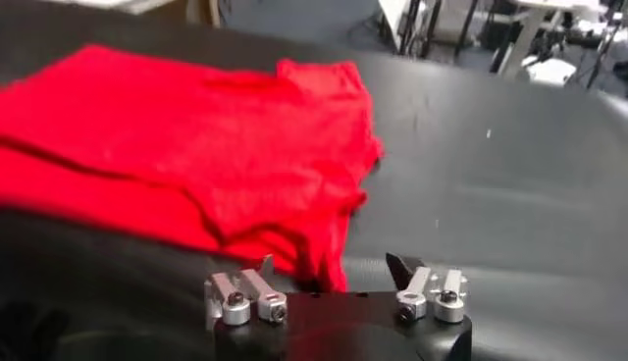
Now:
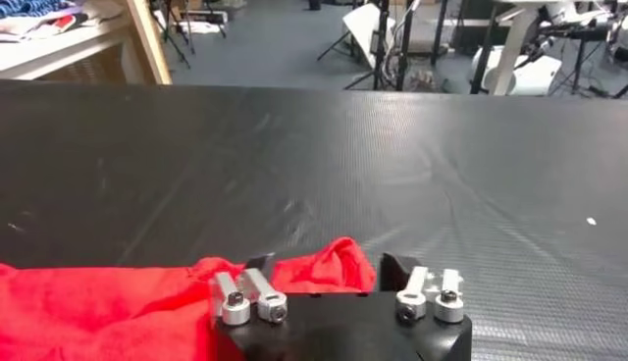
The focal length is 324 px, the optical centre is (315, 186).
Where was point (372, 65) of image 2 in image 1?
[397, 46]
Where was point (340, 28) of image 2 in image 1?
[373, 6]
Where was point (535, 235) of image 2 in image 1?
[456, 135]
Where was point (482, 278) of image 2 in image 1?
[422, 144]
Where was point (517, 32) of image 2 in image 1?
[528, 32]
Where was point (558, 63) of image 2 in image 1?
[572, 68]
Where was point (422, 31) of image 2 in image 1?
[452, 21]
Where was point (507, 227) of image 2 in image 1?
[444, 129]
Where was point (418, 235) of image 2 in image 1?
[395, 126]
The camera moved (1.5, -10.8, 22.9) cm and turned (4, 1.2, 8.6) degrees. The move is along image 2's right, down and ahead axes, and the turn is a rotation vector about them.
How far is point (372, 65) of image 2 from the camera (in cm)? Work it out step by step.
Match in image 1: (397, 46)
Lens distortion: small
Corrected for the turn = (397, 46) rotated by (-4, -1.2, -8.6) degrees = (368, 63)
Parallax in x = 368 - 372 = -4 px, too small to triangulate
Depth by eye ~ 283.0 cm
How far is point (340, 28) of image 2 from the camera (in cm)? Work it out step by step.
Match in image 1: (373, 6)
Lens distortion: small
Corrected for the turn = (373, 6) rotated by (-4, -1.2, -8.6) degrees = (339, 29)
Parallax in x = 339 - 340 = -1 px, too small to triangulate
Depth by eye ~ 408.3 cm
